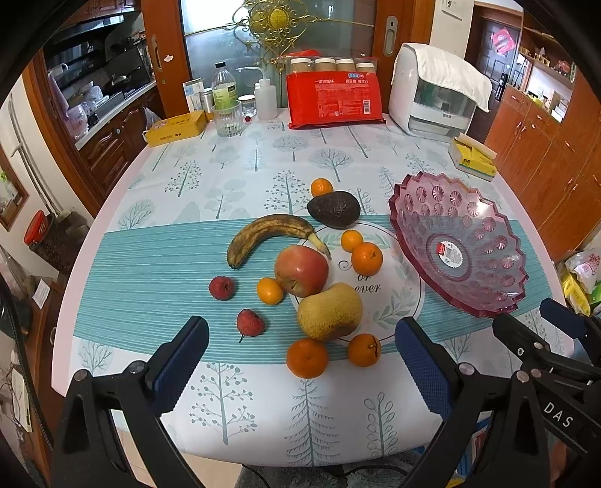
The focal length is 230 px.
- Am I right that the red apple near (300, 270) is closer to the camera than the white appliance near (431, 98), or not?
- Yep
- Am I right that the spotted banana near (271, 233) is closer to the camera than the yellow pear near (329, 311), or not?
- Nope
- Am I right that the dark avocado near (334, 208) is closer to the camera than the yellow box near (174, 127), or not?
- Yep
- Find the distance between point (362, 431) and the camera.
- 20.2 centimetres from the camera.
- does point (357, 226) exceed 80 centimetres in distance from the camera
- Nope
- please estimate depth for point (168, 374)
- Around 6.7 centimetres.
